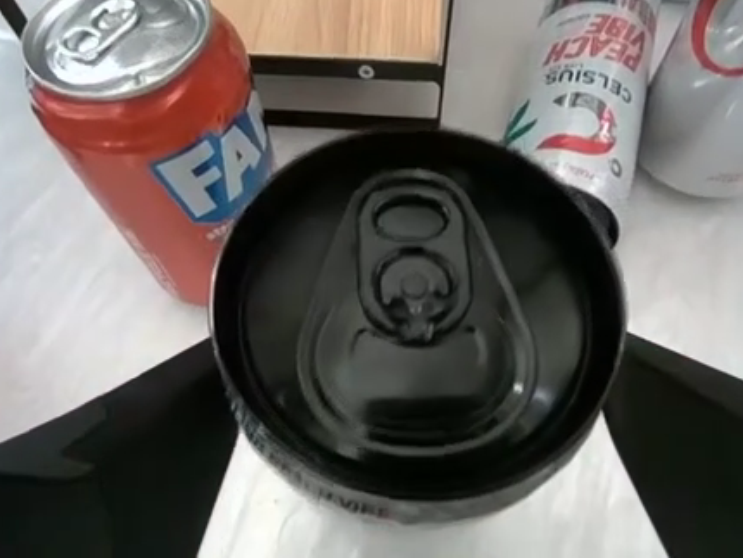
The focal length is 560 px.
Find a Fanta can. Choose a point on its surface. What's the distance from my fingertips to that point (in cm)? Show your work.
Where the fingertips would meet: pixel (417, 351), depth ≈ 11.0 cm
Fanta can: pixel (146, 109), depth ≈ 13.9 cm
Forward = object depth − fingertip depth = 13.9 − 11.0 = 2.9 cm
Right of the fingertips ≈ -6.5 cm
Down from the fingertips ≈ -5.5 cm
Total distance = √(forward² + right² + down²) = √(2.9² + (-6.5)² + (-5.5)²) = 9.0 cm
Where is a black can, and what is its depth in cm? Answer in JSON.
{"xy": [412, 310], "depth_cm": 7.8}
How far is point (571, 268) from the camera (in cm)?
8.6
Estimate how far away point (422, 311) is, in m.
0.078
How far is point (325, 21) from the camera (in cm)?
26.5
